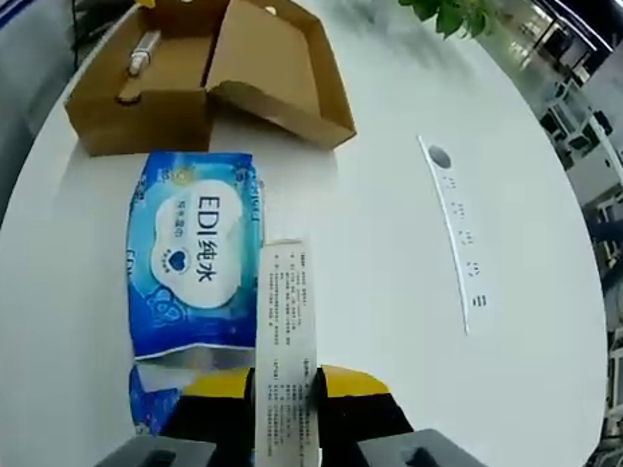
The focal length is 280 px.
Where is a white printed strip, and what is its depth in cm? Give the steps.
Location: (286, 330)
Endpoints: (255, 360), (316, 359)
Span in the image = sqrt((316 - 255)^2 + (360 - 359)^2) = 61 px
Physical span ≈ 2.6 cm
Distance from the camera = focal length * physical span / span in the image = 280 * 2.6 / 61 = 11.9 cm
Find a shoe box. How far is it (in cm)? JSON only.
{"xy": [198, 69], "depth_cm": 34.6}
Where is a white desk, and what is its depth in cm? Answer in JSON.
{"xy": [392, 277], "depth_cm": 27.5}
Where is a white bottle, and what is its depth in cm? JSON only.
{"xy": [140, 53], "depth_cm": 31.2}
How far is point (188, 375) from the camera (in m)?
0.178
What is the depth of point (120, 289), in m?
0.227
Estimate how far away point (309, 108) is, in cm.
32.3
